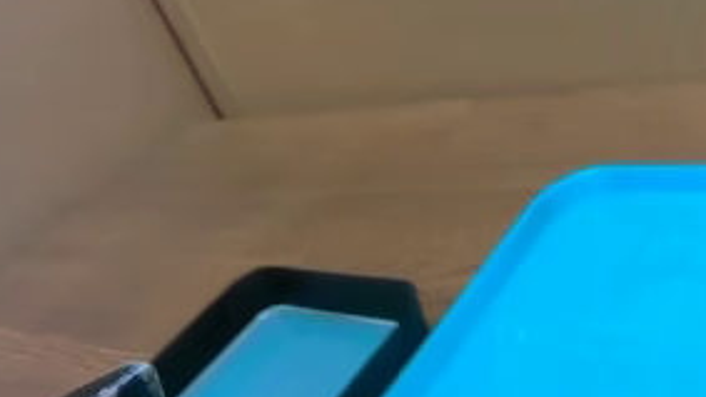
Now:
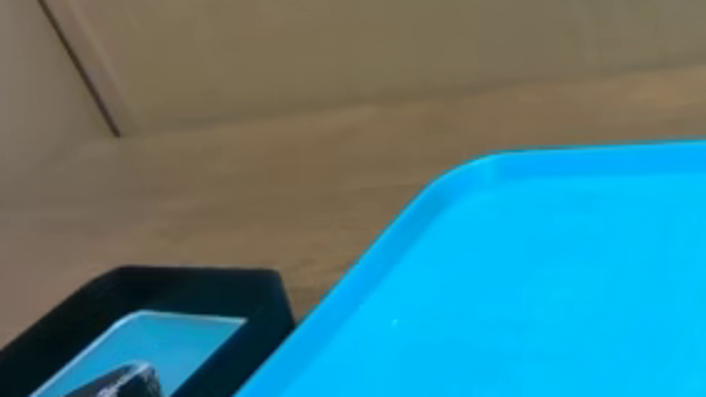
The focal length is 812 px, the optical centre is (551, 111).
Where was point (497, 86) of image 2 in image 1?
[589, 87]
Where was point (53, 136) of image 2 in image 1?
[163, 116]
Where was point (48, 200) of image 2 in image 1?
[168, 182]
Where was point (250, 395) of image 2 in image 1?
[399, 396]
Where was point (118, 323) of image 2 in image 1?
[261, 315]
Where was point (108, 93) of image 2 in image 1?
[213, 78]
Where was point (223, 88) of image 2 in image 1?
[323, 78]
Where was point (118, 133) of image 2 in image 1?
[221, 115]
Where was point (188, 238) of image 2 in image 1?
[309, 231]
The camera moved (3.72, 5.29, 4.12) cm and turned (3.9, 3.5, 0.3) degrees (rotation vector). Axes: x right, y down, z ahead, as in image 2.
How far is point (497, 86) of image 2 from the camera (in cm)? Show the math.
Match in image 1: (589, 87)
Lens distortion: small
Without the rotation = (589, 87) rotated by (-3.9, -3.5, -0.3) degrees = (539, 142)
Parallax in y = 142 − 86 = 56 px
Pixels from centre = 142 − 111 = 31 px
Depth = (focal length × move down − pixels from centre × move ahead) ÷ parallax = (812 × 5.29 − 31 × 4.12) ÷ 56 = (4295.48 − 127.72) ÷ 56 = 4167.76 ÷ 56 = 74.4 cm
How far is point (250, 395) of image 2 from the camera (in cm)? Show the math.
Match in image 1: (399, 396)
Lens distortion: small
Without the rotation = (399, 396) rotated by (-3.9, -3.5, -0.3) degrees = (344, 465)
Parallax in x = 344 − 250 = 94 px
Pixels from centre = 344 − 551 = -207 px
Depth = (focal length × move right − pixels from centre × move ahead) ÷ parallax = (812 × 3.72 − (-207) × 4.12) ÷ 94 = (3020.64 − (-852.84)) ÷ 94 = 3873.48 ÷ 94 = 41.2 cm
